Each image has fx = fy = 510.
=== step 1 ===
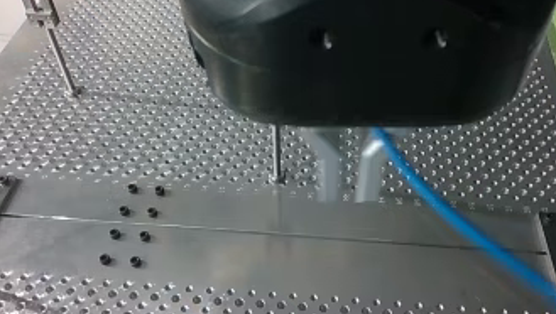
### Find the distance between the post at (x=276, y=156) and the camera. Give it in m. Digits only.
0.571

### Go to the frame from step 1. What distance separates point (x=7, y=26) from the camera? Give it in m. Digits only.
1.869

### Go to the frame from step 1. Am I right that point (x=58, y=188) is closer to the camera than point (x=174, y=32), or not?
yes

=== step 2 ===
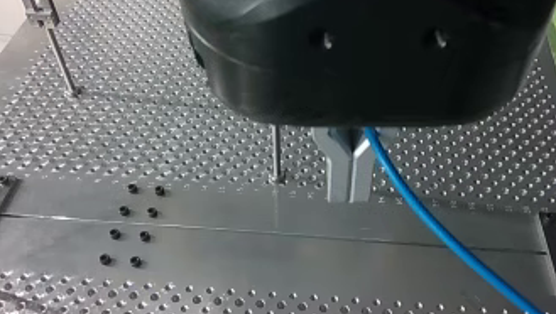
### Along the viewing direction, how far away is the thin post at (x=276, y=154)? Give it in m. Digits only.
0.571

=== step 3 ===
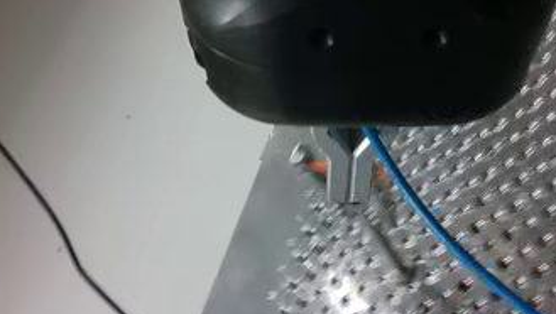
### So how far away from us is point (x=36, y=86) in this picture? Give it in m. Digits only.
1.720

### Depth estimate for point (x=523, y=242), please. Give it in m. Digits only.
0.308

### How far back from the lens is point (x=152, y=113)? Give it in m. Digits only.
1.487

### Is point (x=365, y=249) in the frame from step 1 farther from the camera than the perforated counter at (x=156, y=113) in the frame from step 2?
no

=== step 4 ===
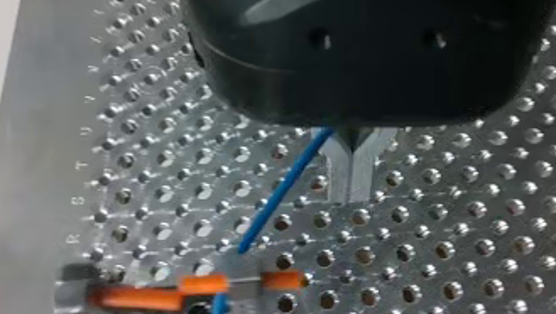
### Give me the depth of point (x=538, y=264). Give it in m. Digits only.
0.244

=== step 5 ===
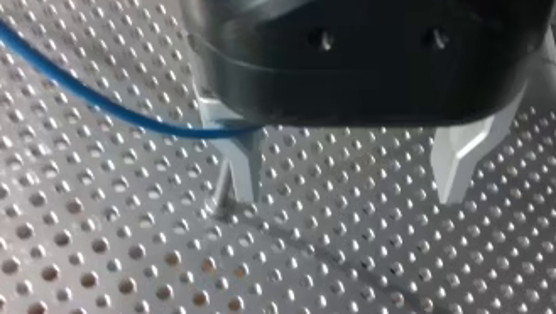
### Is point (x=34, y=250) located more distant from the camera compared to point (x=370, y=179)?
no

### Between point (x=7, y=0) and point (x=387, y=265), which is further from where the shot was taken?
point (x=7, y=0)

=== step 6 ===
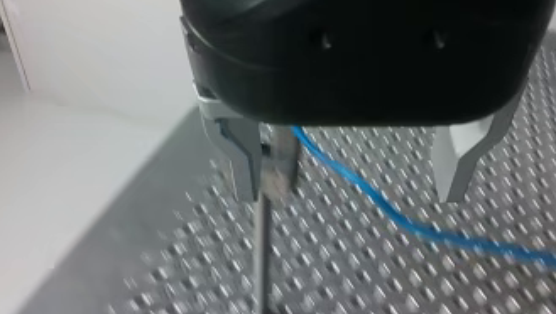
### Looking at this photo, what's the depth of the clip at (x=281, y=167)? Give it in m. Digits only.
0.216

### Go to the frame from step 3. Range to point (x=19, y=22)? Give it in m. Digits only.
1.928

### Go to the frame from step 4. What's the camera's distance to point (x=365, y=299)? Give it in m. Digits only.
0.240

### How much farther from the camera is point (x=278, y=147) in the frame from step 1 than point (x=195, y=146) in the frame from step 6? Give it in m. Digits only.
0.138

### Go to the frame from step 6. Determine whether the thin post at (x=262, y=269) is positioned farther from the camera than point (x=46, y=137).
no

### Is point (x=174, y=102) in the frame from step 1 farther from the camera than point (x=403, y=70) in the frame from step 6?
yes

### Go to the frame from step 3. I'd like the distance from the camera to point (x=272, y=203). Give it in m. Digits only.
0.391

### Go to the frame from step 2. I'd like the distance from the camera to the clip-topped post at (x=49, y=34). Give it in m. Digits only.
0.626

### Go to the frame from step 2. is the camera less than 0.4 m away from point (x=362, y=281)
no

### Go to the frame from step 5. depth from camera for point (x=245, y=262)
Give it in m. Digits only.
0.302

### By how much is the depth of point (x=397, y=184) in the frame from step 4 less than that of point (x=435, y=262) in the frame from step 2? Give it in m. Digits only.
0.252

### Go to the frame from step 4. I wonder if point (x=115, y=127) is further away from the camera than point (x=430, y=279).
yes

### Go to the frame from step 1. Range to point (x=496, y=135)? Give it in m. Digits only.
0.634

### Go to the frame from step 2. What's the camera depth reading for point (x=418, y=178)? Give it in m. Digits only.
0.591

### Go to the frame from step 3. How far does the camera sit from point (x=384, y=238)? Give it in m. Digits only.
0.343

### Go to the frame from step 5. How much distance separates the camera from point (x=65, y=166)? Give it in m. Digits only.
0.310

